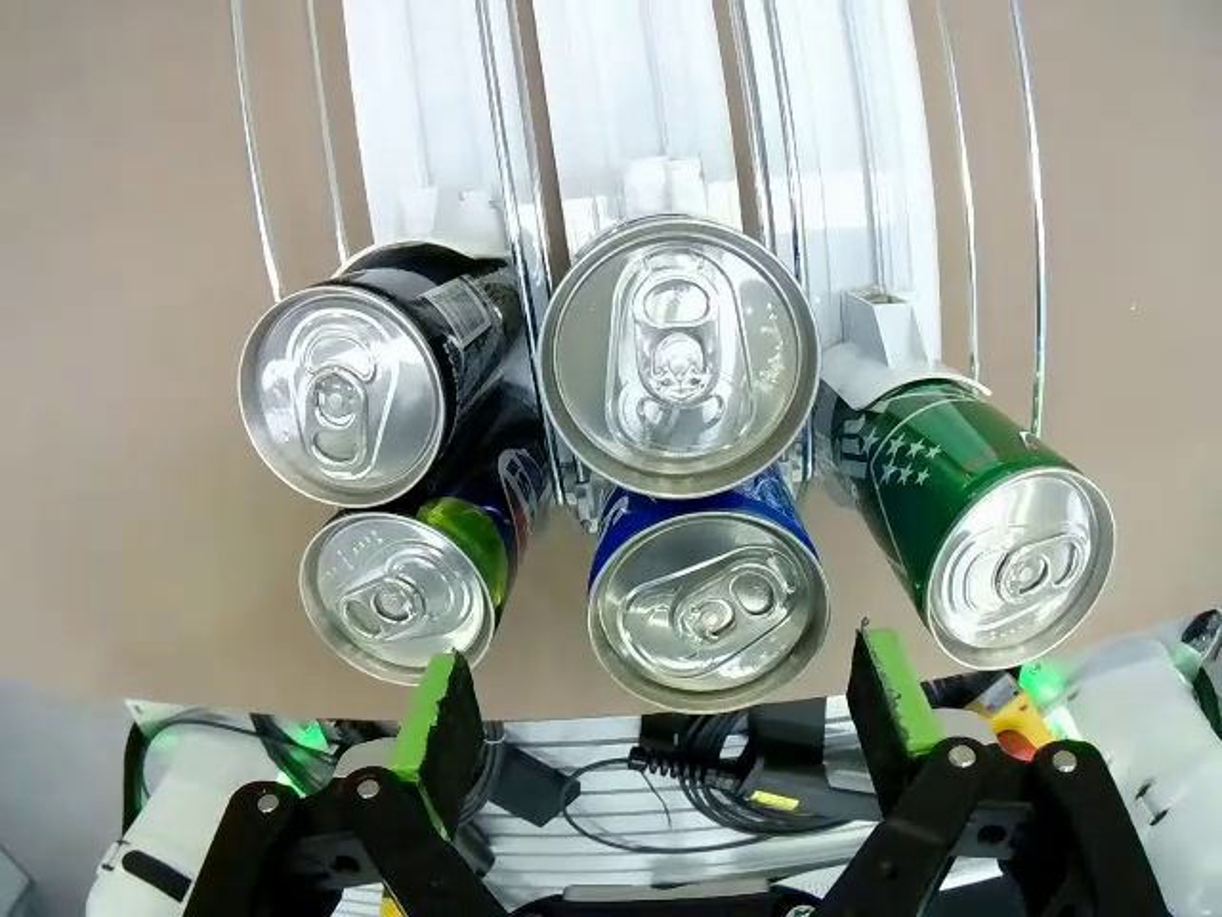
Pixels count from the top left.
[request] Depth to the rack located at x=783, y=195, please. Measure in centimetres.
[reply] About 23.3 centimetres.
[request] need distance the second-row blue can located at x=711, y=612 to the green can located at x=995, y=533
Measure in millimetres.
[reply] approx 64 millimetres
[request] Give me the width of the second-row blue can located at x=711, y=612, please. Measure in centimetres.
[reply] Probably around 5.0 centimetres.
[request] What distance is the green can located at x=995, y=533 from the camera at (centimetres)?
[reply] Estimated at 13.2 centimetres.
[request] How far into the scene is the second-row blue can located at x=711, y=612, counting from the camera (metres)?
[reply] 0.142 metres or so.
